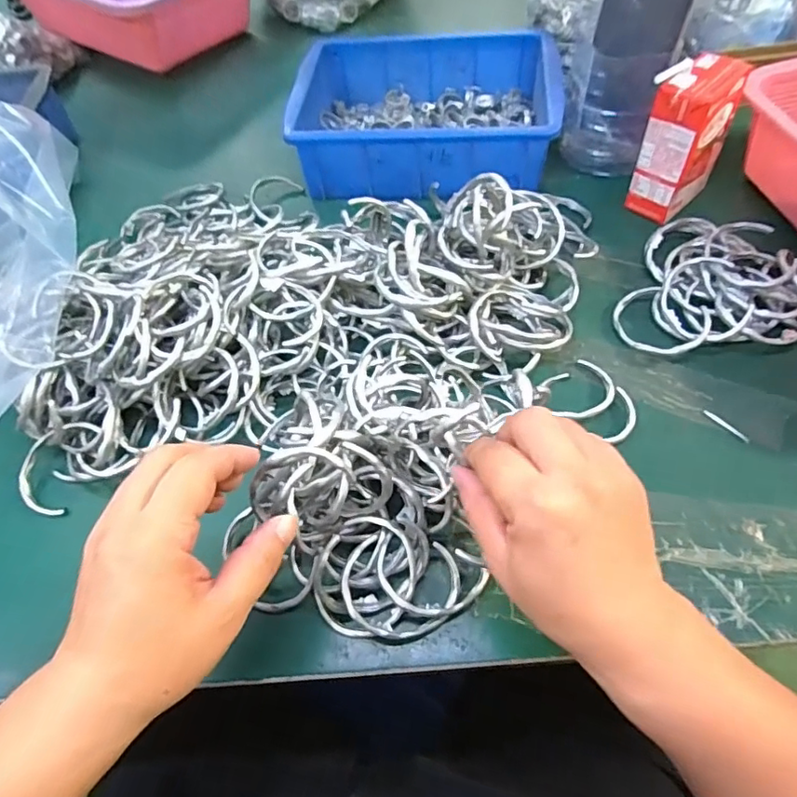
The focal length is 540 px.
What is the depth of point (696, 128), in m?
0.42
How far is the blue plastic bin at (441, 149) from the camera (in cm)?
53.1
